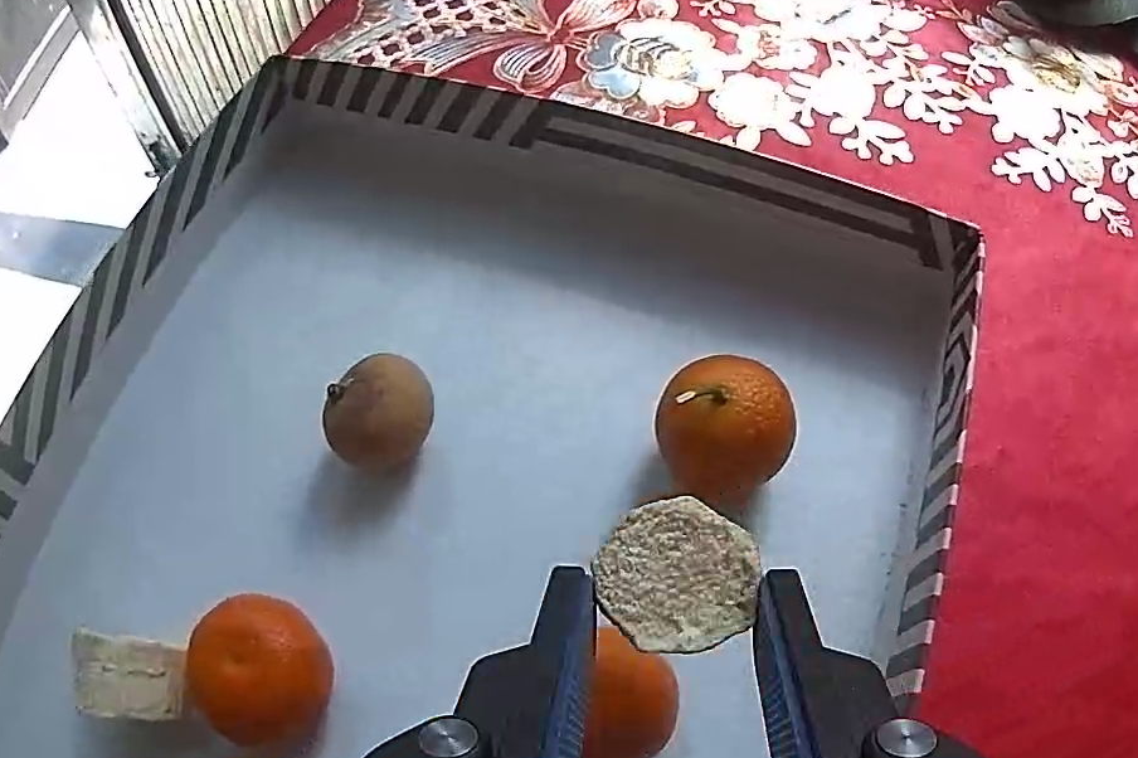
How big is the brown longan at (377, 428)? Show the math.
Actual size ≈ 2.9 cm
Opposite edges: (377, 353), (377, 475)
Size in pixels = 475 - 353 = 122 px
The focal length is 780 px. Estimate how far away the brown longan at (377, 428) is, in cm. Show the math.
Distance = focal length * actual size / size in pixels = 780 * 2.9 / 122 = 18.5 cm
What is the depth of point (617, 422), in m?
0.197
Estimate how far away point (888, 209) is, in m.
0.196
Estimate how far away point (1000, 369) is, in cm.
21.5
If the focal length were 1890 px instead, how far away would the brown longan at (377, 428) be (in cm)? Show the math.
Distance = focal length * actual size / size in pixels = 1890 * 2.9 / 122 = 44.9 cm
